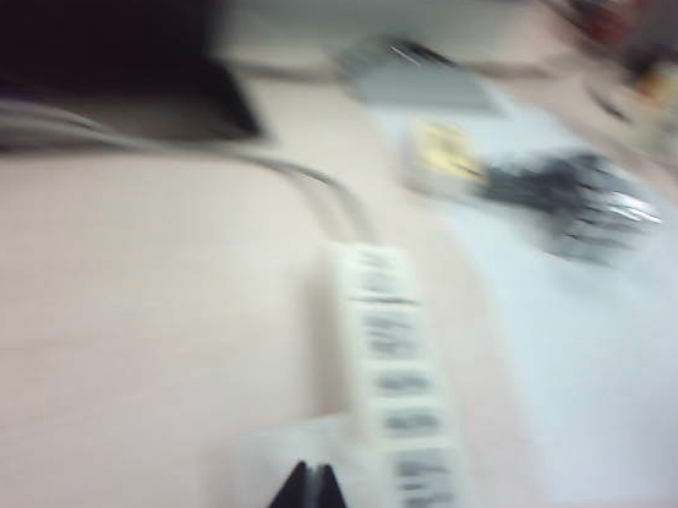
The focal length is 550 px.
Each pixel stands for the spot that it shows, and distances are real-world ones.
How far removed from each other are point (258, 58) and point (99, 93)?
16.9 cm

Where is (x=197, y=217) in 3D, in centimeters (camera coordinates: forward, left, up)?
(40.1, 10.0, 2.6)

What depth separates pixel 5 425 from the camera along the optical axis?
27.6cm

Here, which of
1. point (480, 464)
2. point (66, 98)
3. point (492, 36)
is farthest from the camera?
point (492, 36)

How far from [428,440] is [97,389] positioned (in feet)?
0.577

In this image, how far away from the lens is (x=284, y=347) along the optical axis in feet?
1.138

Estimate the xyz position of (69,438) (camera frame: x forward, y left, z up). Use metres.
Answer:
(0.280, 0.131, -0.090)

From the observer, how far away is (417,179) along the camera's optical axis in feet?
1.577

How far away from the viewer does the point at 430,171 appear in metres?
0.474

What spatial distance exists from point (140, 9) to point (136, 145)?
129 millimetres

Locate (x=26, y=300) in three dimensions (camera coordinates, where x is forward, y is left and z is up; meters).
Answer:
(0.323, 0.175, -0.026)

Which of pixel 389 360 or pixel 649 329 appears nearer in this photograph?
pixel 389 360

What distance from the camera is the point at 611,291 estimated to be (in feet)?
1.544

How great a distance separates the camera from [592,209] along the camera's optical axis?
44.4 cm

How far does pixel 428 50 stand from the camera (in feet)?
2.176

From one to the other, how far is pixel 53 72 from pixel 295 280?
0.266 meters

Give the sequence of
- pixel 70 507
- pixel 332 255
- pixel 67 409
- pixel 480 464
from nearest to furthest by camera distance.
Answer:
pixel 70 507 → pixel 67 409 → pixel 480 464 → pixel 332 255

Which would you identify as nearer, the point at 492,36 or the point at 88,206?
the point at 88,206

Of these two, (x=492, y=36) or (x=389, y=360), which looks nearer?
(x=389, y=360)

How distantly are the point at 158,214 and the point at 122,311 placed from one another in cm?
8.5

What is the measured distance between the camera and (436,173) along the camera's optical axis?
47.5 centimetres

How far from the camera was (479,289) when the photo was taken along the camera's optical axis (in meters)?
0.429

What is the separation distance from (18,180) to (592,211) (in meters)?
0.424
